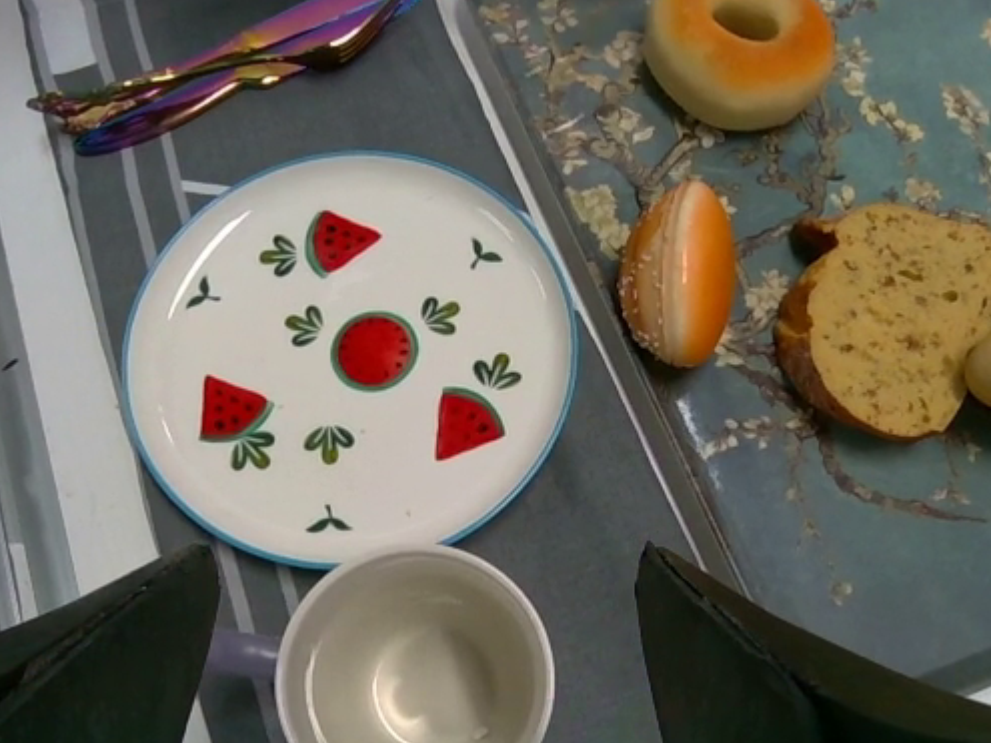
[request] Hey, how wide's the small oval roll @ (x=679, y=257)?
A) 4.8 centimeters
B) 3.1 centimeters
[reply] A)
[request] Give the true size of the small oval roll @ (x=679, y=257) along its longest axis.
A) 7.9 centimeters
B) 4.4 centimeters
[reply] A)
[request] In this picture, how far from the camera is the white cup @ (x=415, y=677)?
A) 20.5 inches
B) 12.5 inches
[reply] B)
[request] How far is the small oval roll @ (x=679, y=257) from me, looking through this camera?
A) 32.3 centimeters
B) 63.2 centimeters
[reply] A)
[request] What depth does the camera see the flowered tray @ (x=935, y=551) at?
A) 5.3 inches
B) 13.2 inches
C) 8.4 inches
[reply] B)
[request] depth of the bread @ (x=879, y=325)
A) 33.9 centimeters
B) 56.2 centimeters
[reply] A)
